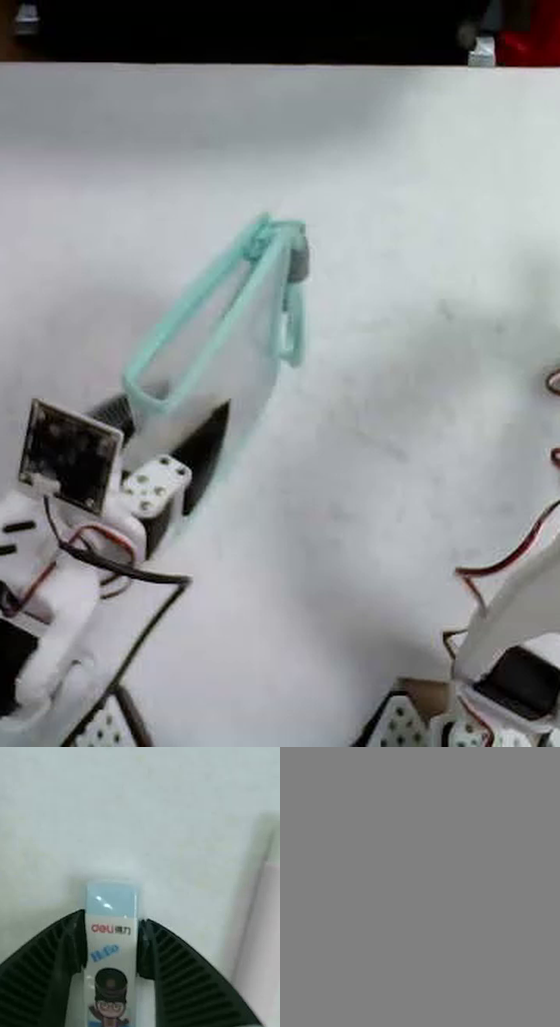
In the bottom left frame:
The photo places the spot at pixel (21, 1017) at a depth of 8.9 cm.
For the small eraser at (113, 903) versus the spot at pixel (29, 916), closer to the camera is the small eraser at (113, 903).
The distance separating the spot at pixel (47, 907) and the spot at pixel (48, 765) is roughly 5.7 cm.
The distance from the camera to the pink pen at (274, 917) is 14.7 cm.
